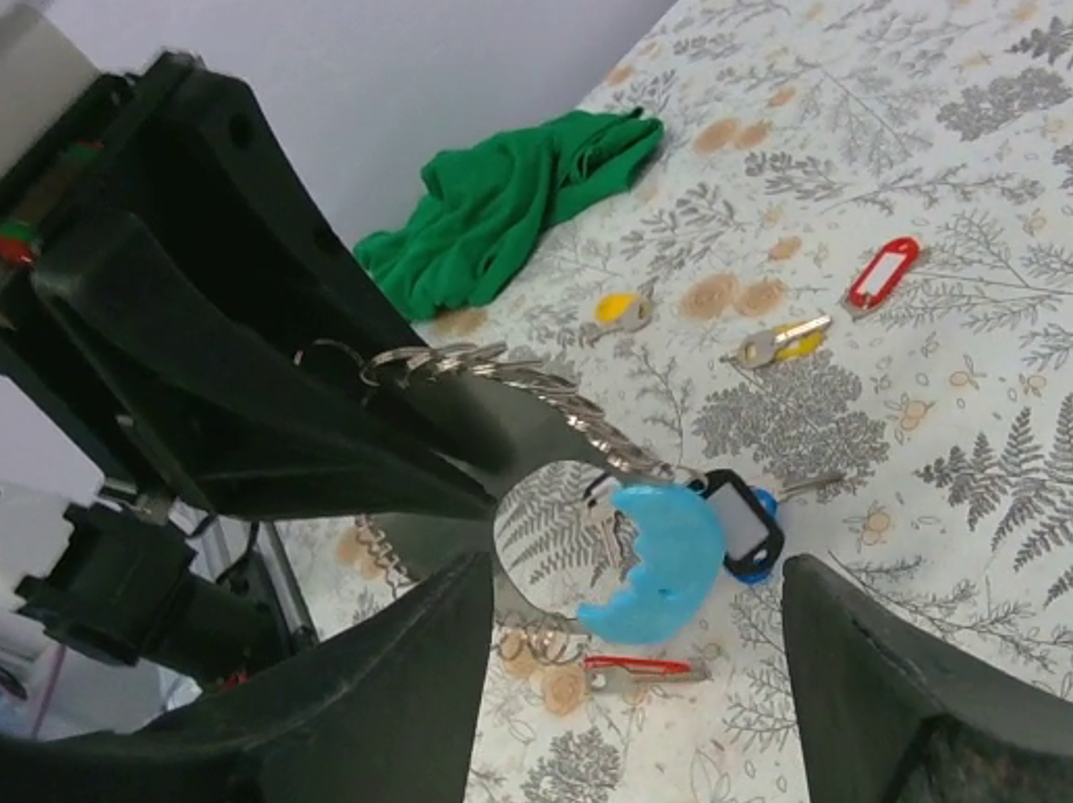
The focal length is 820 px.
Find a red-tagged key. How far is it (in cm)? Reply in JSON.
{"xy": [897, 254], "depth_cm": 43.4}
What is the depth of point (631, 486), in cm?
22.0
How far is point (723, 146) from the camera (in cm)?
60.3
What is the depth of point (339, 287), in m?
0.209
